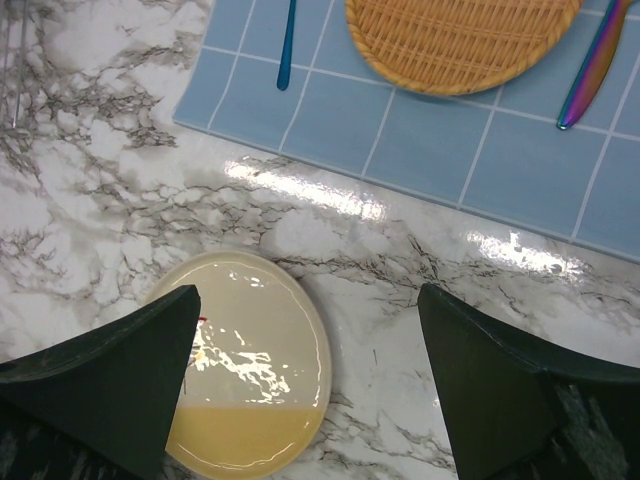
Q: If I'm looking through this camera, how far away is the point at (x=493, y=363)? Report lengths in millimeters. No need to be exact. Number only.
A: 84
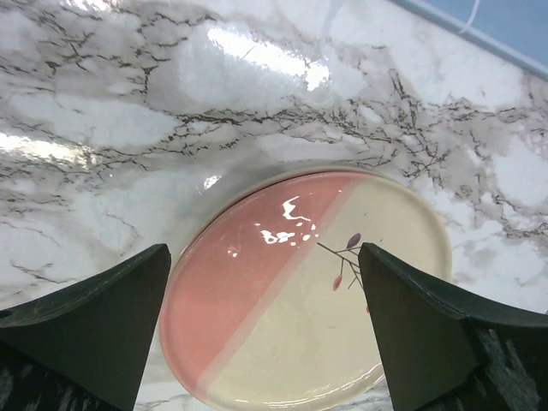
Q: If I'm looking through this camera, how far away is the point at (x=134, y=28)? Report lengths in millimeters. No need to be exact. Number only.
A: 157
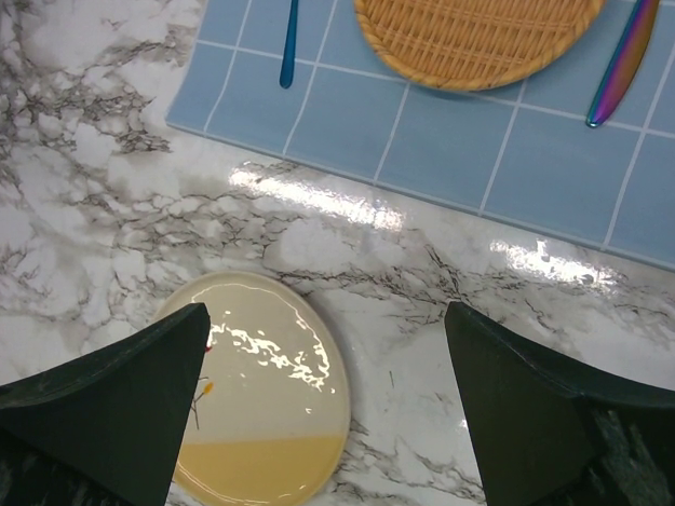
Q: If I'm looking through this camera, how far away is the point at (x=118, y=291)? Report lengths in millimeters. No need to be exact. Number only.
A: 419
